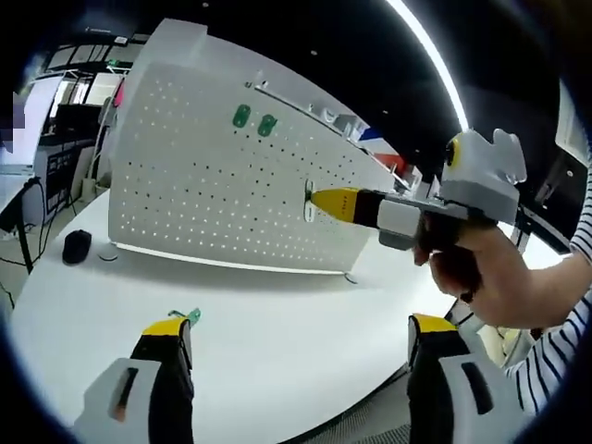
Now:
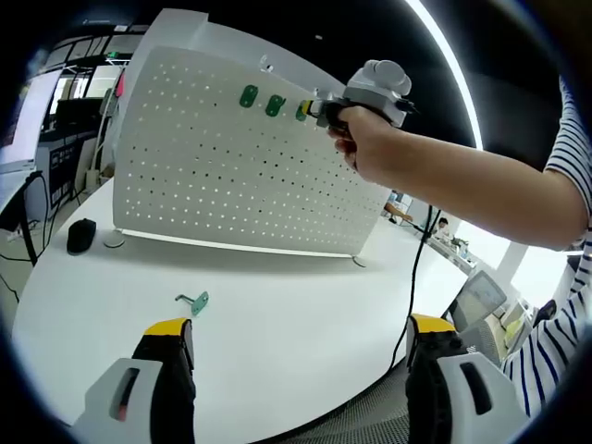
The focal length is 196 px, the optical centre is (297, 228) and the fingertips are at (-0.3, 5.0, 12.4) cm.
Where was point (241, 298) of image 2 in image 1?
[233, 314]
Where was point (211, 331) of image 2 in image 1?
[203, 346]
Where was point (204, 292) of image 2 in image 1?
[196, 308]
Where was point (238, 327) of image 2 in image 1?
[230, 343]
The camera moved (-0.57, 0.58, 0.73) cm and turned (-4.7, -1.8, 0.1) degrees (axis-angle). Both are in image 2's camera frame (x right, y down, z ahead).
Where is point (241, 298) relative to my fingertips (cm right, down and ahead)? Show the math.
Same point in image 1: (233, 314)
Lens distortion: too large to triangulate
Depth ≈ 30.7 cm
Right of the camera ≈ -9.4 cm
Down from the camera ≈ 11.8 cm
Offset = (right, down, depth) − fingertips = (-9.4, 11.8, 30.7) − (-0.3, 5.0, 12.4) = (-9.1, 6.8, 18.3) cm
Between the fingers? no
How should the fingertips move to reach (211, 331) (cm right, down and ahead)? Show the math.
Same point in image 1: (203, 346)
Lens distortion: too large to triangulate
Depth ≈ 22.3 cm
Right of the camera ≈ -11.8 cm
Down from the camera ≈ 14.2 cm
Offset = (right, down, depth) − fingertips = (-11.8, 14.2, 22.3) − (-0.3, 5.0, 12.4) = (-11.5, 9.2, 9.9) cm
Between the fingers? no
